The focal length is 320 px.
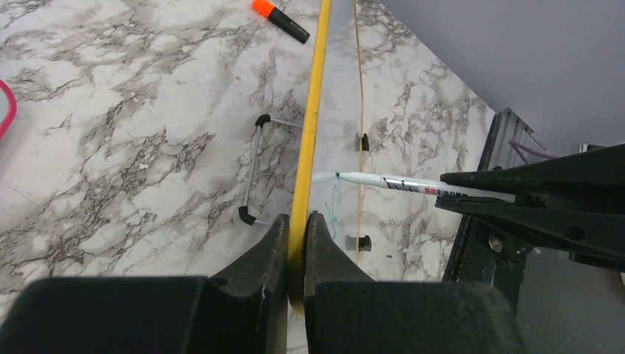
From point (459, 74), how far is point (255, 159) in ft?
2.027

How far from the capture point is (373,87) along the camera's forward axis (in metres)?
0.584

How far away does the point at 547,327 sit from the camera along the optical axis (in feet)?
1.717

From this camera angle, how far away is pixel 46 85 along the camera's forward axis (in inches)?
13.18

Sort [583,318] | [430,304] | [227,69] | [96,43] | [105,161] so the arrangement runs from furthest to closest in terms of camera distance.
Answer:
[583,318] → [227,69] → [96,43] → [105,161] → [430,304]

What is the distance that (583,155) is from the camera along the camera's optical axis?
6.77 inches

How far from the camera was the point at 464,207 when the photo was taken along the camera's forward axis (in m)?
0.210

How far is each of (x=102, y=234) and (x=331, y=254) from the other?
29.7cm

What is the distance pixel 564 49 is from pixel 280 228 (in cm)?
79.3

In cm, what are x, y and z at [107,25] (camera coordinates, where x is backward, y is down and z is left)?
(-39.4, -19.4, 26.1)

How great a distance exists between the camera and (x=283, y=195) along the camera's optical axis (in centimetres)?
41.0

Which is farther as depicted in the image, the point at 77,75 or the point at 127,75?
the point at 127,75

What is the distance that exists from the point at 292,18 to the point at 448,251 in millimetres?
475

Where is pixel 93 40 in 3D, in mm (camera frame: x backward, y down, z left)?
(-379, -169, 267)

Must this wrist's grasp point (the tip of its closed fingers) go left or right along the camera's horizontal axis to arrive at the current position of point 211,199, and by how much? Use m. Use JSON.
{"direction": "left", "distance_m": 0.111}

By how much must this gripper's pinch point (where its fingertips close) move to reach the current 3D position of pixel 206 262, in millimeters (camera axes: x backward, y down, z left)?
(-187, 67, 108)

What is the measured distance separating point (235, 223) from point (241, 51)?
26.8 centimetres

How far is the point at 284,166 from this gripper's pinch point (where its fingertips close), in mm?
284

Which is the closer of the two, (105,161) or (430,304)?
(430,304)

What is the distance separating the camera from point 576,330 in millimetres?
550

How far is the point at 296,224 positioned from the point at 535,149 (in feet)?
2.770

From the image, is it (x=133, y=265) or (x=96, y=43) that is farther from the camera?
(x=96, y=43)

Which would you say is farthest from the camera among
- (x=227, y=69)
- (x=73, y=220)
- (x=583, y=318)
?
(x=583, y=318)

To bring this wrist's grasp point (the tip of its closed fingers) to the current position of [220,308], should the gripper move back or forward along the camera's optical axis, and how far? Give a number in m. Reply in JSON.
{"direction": "back", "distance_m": 0.108}

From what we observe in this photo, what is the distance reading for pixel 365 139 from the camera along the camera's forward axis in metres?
0.512

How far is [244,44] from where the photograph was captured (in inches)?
19.10

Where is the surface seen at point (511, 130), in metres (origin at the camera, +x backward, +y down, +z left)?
(-0.747, -0.119, -0.462)
